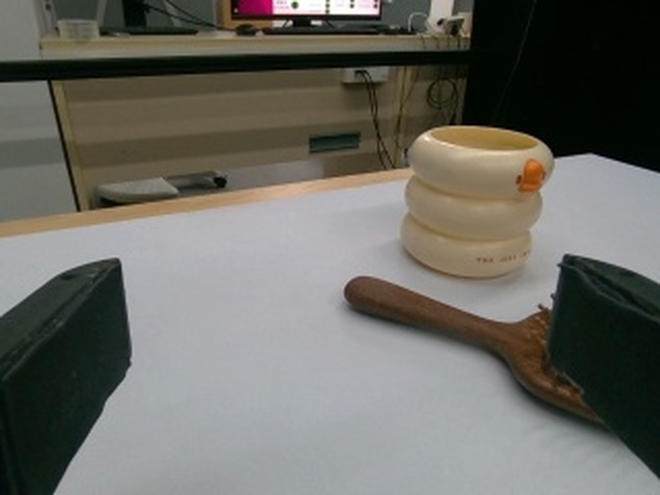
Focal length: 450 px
Checking: how far is point x=244, y=386 from my camera right now? No need to be exact.
24 centimeters
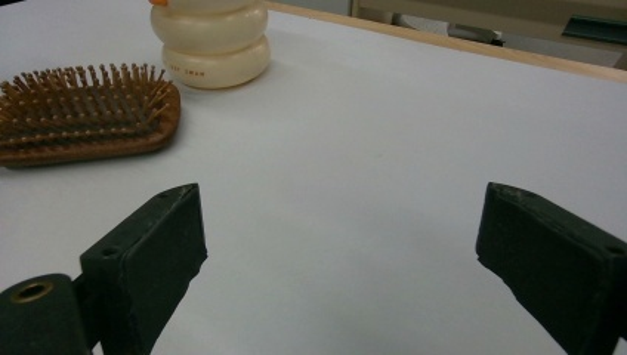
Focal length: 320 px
Checking: how far is point x=550, y=39 from my camera right now? No need to be exact.
115 centimeters
